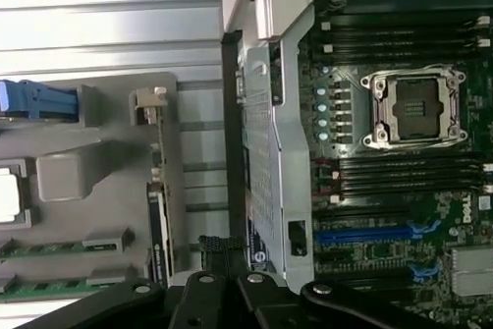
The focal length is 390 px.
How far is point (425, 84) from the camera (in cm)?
36.2
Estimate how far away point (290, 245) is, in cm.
21.4
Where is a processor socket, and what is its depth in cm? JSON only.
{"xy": [415, 100], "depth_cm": 36.2}
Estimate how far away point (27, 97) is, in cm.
23.0
